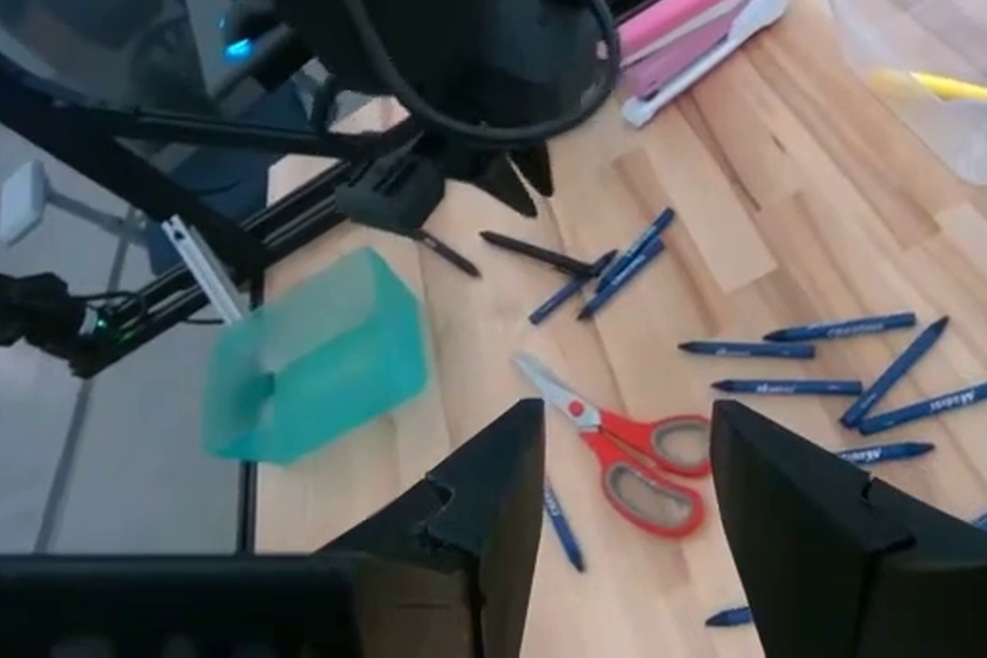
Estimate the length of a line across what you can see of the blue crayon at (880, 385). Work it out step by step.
Real span ≈ 8.7 cm
Edge pixels: (844, 424), (946, 318)
Span in the image = √((946 - 844)² + (424 - 318)²) = 147 px
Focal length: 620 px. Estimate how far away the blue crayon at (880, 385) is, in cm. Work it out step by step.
Distance = focal length × real span / span in the image = 620 × 8.7 / 147 = 36.7 cm
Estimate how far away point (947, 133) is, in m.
0.41
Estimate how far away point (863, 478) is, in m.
0.07
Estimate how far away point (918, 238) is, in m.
0.39
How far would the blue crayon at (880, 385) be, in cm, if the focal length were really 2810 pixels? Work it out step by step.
Distance = focal length × real span / span in the image = 2810 × 8.7 / 147 = 166.3 cm
